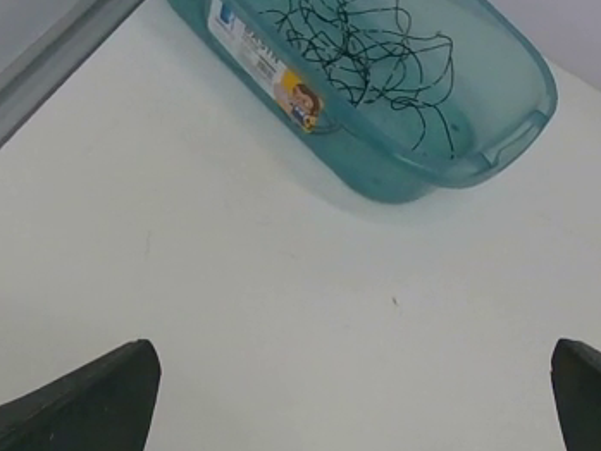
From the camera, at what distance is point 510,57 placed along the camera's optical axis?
0.626 m

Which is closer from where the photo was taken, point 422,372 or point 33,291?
point 33,291

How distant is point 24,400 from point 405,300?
1.379 feet

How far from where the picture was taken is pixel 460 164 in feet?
1.627

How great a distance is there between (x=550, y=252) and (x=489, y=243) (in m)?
0.065

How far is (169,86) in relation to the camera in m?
0.556

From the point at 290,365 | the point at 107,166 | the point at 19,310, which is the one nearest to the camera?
the point at 19,310

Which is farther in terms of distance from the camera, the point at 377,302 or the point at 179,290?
the point at 377,302

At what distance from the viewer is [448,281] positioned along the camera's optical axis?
535 mm

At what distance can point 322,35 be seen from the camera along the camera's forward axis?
2.127 feet

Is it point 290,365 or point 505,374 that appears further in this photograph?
point 505,374

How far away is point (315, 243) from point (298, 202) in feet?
0.125

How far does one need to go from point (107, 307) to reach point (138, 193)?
0.093 m

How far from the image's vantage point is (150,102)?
54.0 centimetres

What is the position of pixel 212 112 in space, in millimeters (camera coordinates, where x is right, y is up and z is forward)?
(-69, 89, 555)

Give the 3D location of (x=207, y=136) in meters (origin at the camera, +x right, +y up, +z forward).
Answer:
(-0.071, 0.068, 0.539)

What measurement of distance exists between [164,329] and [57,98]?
0.196 metres

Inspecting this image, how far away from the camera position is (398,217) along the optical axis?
1.824 ft

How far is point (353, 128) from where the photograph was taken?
0.489 metres

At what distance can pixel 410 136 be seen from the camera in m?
0.617

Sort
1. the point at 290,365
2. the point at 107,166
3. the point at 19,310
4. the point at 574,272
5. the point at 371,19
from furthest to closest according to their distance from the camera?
the point at 371,19 > the point at 574,272 > the point at 107,166 > the point at 290,365 > the point at 19,310

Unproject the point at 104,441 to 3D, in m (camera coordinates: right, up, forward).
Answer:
(-0.035, -0.038, 0.120)

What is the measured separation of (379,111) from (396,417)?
0.954ft
